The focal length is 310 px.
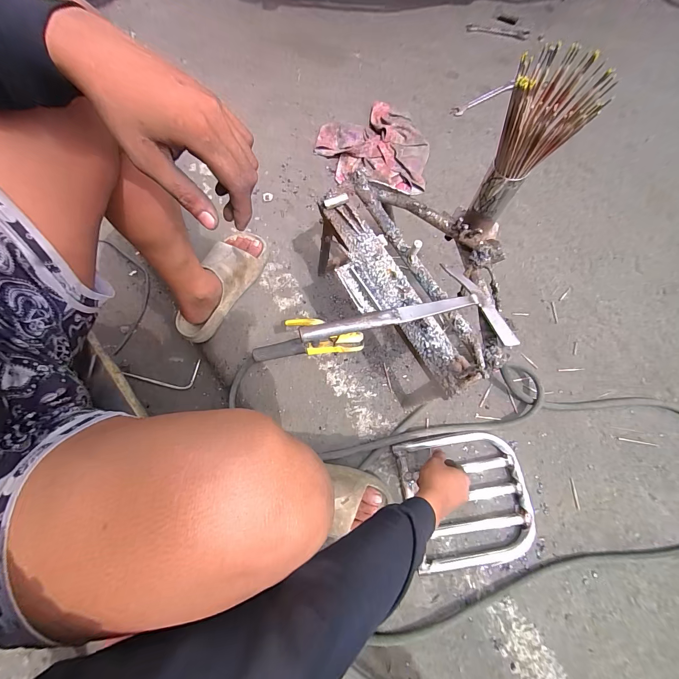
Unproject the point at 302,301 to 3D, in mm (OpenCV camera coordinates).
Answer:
(-91, -92, 755)

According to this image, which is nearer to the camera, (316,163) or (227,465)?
(227,465)

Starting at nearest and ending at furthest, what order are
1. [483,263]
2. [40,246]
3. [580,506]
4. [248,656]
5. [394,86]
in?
[248,656] < [40,246] < [483,263] < [580,506] < [394,86]

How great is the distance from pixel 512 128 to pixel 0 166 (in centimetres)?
53.1

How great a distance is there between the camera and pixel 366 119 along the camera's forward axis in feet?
2.974

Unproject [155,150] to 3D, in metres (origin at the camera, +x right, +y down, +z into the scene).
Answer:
(-0.140, -0.144, 0.236)

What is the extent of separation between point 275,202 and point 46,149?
1.873 ft

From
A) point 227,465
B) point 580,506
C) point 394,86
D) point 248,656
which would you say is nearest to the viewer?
point 227,465

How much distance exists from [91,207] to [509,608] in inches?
36.68

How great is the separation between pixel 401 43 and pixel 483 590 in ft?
4.788

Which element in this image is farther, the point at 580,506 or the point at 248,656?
the point at 580,506

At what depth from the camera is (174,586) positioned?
0.166 metres

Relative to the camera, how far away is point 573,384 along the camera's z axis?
67.8 cm

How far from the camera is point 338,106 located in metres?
0.887

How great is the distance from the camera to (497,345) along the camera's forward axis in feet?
1.465

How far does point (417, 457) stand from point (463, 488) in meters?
0.164

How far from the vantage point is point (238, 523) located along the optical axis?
0.548ft

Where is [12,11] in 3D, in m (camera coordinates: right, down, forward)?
(-0.214, -0.214, 0.202)

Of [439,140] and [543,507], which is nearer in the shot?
[543,507]

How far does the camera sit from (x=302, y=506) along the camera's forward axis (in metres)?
0.191

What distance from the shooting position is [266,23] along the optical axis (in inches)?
40.01

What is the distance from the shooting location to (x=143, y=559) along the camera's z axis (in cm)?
16.3

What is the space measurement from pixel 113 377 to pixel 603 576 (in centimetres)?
95.7
